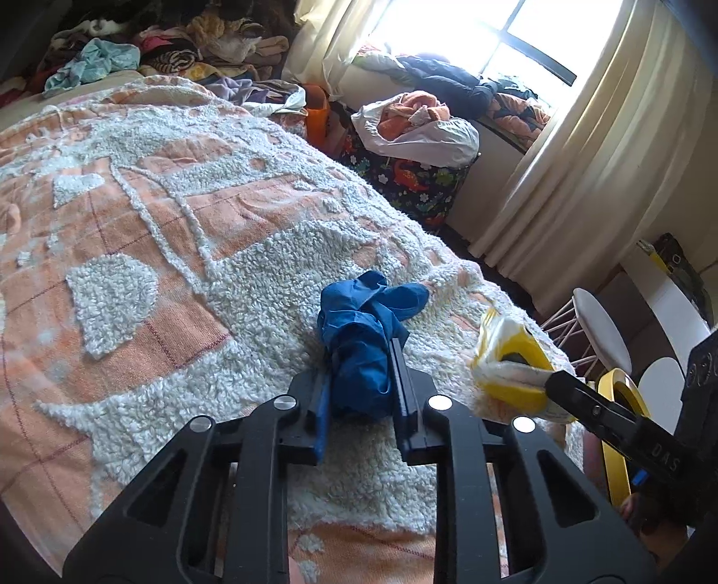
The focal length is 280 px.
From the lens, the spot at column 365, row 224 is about 19 centimetres away.
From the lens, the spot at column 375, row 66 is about 113 centimetres away.
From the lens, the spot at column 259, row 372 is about 10 centimetres away.
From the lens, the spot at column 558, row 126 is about 73 centimetres away.
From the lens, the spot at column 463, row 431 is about 6 centimetres away.
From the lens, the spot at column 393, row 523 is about 8 centimetres away.
